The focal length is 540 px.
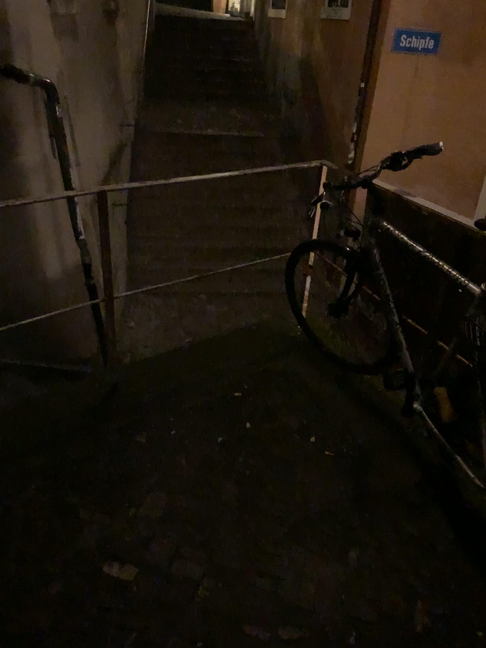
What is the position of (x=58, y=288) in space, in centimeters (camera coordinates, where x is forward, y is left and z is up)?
(391, 133, 21)

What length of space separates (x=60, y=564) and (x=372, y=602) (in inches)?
36.5

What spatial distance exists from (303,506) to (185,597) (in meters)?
0.53

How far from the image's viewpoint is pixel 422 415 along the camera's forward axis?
1.85m

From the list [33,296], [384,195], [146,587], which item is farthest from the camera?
[33,296]

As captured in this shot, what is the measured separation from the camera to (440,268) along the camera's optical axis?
170 centimetres

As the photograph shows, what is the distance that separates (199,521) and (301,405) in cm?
79

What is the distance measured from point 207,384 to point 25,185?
186 centimetres

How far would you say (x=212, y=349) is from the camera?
279 centimetres

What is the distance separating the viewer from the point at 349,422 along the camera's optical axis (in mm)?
2316

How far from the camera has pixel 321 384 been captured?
256 cm

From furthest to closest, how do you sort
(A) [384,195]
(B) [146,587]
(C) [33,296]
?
(C) [33,296]
(A) [384,195]
(B) [146,587]

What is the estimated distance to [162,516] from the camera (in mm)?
1798

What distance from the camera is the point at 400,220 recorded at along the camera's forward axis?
7.11 feet

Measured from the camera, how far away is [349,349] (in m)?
2.64

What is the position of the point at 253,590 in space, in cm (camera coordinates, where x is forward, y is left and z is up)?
(158, -3, -80)

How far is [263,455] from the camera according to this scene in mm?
2094

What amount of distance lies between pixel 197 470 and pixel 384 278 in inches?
43.4

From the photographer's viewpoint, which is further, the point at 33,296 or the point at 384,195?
the point at 33,296

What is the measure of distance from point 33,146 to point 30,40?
0.66m

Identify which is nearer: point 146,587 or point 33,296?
point 146,587

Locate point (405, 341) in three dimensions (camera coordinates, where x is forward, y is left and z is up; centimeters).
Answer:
(202, -61, -9)
